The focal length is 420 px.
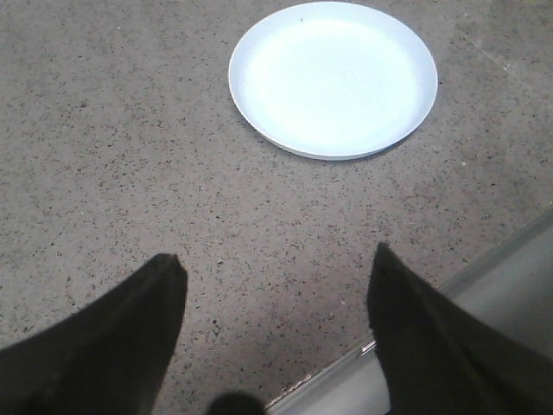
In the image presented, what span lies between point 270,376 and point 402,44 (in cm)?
31.1

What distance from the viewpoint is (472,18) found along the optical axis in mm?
434

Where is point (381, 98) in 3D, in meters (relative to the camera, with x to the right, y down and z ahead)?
(0.093, -0.080, 0.379)

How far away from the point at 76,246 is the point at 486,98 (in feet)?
1.20

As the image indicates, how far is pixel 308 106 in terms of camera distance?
1.235ft

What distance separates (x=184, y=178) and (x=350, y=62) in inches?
7.50

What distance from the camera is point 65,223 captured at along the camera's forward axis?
328 millimetres

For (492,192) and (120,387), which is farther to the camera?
(492,192)

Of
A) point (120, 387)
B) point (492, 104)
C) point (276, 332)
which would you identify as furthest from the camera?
point (492, 104)

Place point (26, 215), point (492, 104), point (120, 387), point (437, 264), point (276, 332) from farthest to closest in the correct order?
point (492, 104) > point (26, 215) > point (437, 264) > point (276, 332) > point (120, 387)

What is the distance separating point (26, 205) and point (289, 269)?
213 mm

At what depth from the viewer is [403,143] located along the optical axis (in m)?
0.36

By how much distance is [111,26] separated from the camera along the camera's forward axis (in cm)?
43.9

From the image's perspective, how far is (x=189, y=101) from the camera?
1.269 feet

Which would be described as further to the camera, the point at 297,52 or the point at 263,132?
the point at 297,52

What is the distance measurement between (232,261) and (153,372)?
0.21 m

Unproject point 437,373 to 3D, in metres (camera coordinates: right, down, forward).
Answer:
(0.030, 0.035, 0.081)

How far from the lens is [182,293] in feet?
0.38

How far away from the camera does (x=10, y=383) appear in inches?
2.41

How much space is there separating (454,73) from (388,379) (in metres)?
0.36

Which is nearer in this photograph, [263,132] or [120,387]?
[120,387]

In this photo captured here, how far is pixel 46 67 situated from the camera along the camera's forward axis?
411 mm

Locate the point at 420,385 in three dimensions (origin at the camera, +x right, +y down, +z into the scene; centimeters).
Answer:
(2.9, 4.0, 8.7)
